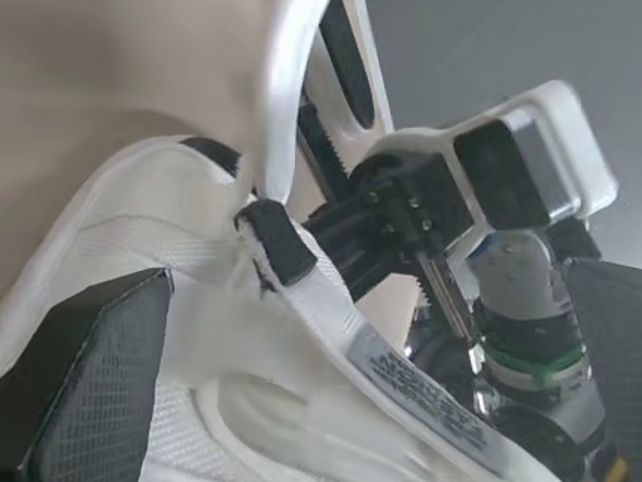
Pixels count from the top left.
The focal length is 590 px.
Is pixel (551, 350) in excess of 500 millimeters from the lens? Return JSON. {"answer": false}
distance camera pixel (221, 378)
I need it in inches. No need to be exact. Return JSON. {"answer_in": 5}
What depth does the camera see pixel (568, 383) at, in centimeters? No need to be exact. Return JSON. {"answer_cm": 32}
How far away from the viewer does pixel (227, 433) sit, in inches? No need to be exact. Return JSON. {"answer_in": 5}
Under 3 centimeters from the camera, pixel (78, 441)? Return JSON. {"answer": false}
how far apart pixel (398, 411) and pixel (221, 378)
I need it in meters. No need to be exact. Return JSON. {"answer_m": 0.05}
